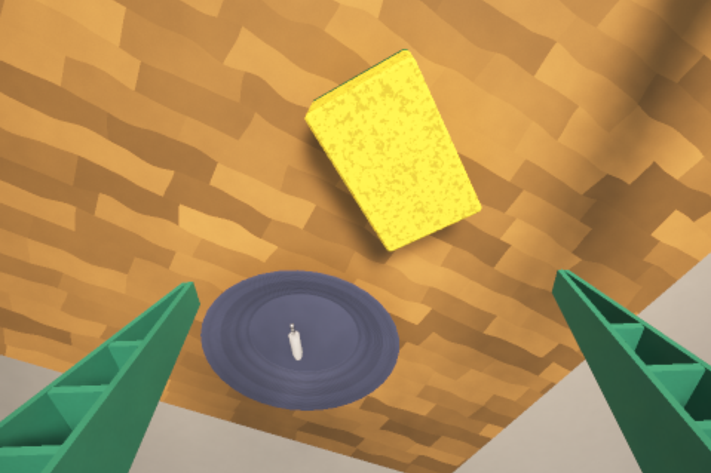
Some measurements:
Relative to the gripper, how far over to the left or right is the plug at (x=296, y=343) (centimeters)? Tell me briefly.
Best guess: 7.2 centimetres left.
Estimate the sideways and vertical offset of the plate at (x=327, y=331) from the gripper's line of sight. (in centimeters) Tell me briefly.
4.4 centimetres left and 20.4 centimetres down.
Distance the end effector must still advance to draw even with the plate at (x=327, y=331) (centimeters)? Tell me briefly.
Estimated 19.0 centimetres.
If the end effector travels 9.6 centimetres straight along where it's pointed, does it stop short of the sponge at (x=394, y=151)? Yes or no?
yes
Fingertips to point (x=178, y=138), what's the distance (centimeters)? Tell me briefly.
Around 23.7 centimetres, I'd say.
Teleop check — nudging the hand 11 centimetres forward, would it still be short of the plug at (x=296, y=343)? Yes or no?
yes
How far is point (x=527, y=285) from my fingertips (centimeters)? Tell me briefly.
About 28.5 centimetres.
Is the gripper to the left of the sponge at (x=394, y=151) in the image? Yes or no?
yes
